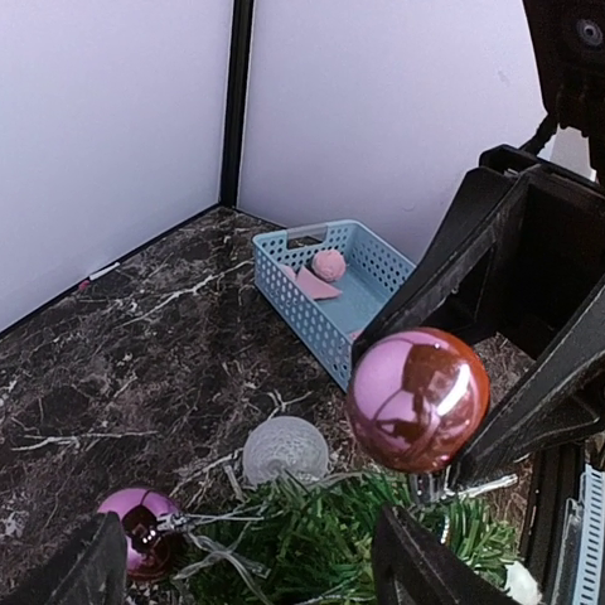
gripper axis vs the shiny pink bauble @ (417,400): inside 3.2 centimeters? Answer yes or no.
no

